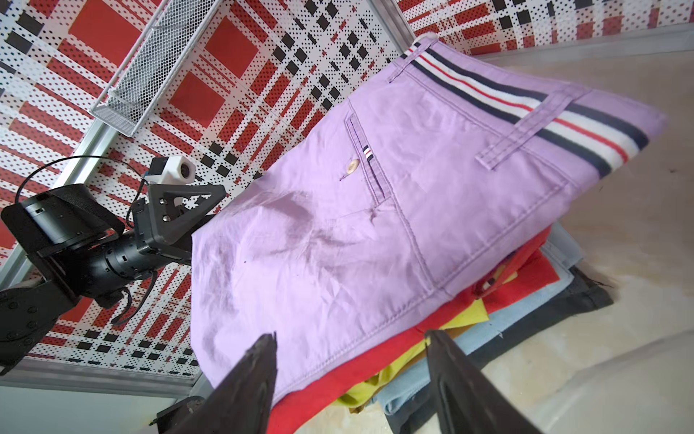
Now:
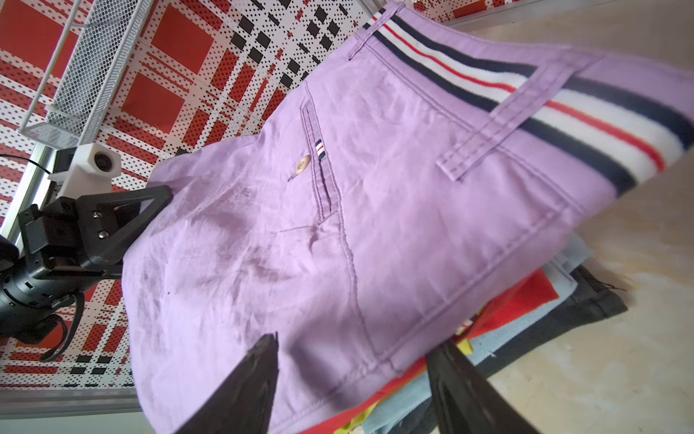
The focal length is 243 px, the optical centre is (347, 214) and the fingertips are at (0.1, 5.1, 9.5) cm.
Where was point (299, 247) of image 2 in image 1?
[361, 222]
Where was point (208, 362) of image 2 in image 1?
[285, 305]
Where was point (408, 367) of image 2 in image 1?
[457, 293]
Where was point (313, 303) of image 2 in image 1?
[378, 256]
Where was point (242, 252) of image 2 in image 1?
[307, 234]
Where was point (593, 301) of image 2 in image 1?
[585, 294]
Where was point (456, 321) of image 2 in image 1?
[493, 259]
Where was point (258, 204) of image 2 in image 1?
[315, 201]
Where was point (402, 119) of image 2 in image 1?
[441, 128]
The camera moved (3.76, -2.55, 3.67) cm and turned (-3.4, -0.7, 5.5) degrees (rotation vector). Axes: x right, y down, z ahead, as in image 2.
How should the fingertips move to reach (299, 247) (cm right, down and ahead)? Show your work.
Same point in image 1: (361, 222)
Lens distortion: small
With the camera's turn undone = (361, 222) rotated by (3.4, 0.7, -5.5) degrees = (364, 206)
Parallax in x = 364 - 299 = 65 px
Pixels from centre = 364 - 347 = 17 px
Depth = (focal length * move right - pixels from centre * move ahead) / parallax = (243 * 3.76 - 17 * 3.67) / 65 = (913.68 - 62.39) / 65 = 851.29 / 65 = 13.1 cm
Right of the camera: about -2.6 cm
Down from the camera: about 1.6 cm
Offset = (right, down, depth) - fingertips = (-2.6, 1.6, 13.1) - (0.1, 5.1, 9.5) = (-2.7, -3.5, 3.6) cm
Is that point where the fingertips would close? no
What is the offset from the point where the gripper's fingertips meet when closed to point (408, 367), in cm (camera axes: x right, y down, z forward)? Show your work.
Same point in image 1: (457, 293)
Lens distortion: small
With the camera's turn undone = (457, 293) rotated by (3.4, 0.7, -5.5) degrees = (465, 267)
Parallax in y = 267 - 367 = -100 px
Pixels from centre = 267 - 214 = 53 px
Depth = (focal length * move down - pixels from centre * move ahead) / parallax = (243 * (-2.55) - 53 * 3.67) / (-100) = (-619.65 - 194.51) / (-100) = -814.16 / (-100) = 8.1 cm
Right of the camera: about 2.1 cm
Down from the camera: about 4.8 cm
Offset = (right, down, depth) - fingertips = (2.1, 4.8, 8.1) - (0.1, 5.1, 9.5) = (2.0, -0.3, -1.4) cm
Is that point where the fingertips would close? yes
